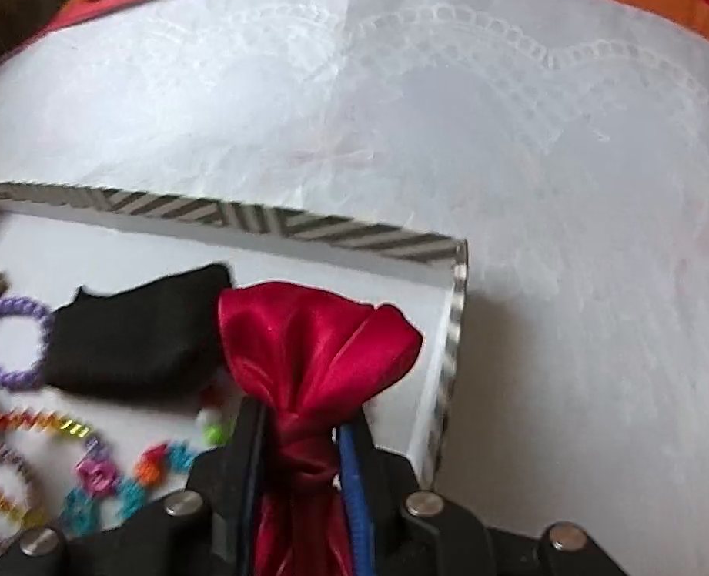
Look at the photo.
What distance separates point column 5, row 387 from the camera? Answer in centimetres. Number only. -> 20.0
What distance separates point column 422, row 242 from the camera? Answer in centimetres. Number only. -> 18.8
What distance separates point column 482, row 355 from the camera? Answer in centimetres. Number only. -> 19.5
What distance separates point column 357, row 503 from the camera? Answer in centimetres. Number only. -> 8.2
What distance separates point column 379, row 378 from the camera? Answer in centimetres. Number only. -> 10.8
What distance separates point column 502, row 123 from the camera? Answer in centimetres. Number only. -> 21.6
